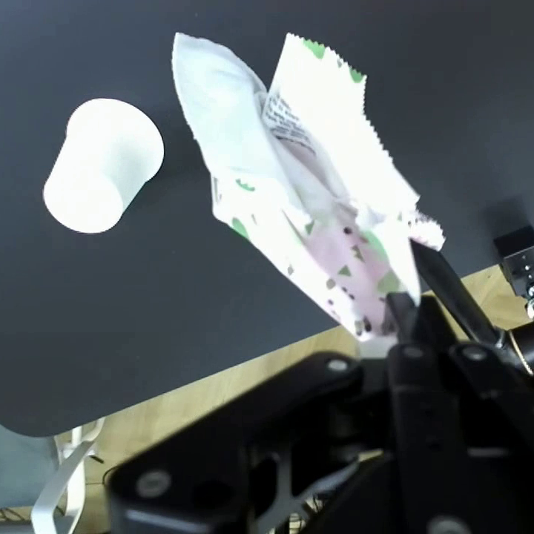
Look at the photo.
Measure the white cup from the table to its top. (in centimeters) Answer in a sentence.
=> The white cup stands 11.6 cm high.
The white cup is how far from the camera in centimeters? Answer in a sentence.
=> The range from the camera to the white cup is 47.1 cm.
